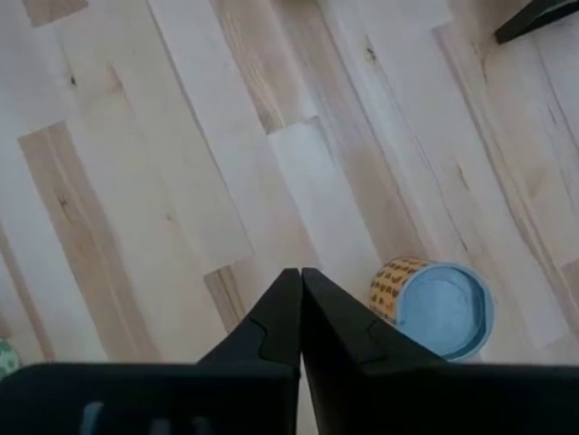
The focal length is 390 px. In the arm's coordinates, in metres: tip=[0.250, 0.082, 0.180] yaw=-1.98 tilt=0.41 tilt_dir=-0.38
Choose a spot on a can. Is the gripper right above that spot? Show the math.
Can: at (431, 296)
Where the gripper would land: (280, 259)
Offset right in the image ≈ 0.097 m
Offset up in the image ≈ -0.022 m
Image right, in the arm's axes = (cos(yaw), sin(yaw)) = (cos(-1.98), sin(-1.98)) = (-0.398, -0.917)
Image up, in the arm's axes = (-sin(yaw), cos(yaw)) = (0.917, -0.398)
Move = offset right × image right + offset up × image up = 0.097 × (-0.398, -0.917) + (-0.022) × (0.917, -0.398) = (-0.059, -0.080) m
New position = tip + move = (0.250, 0.082) + (-0.059, -0.080) = (0.191, 0.002) m
Distance to move = √((-0.059)² + (-0.080)²) = 0.099 m
Lined up (within 0.02 m)? 0.099 ≥ 0.02, so no
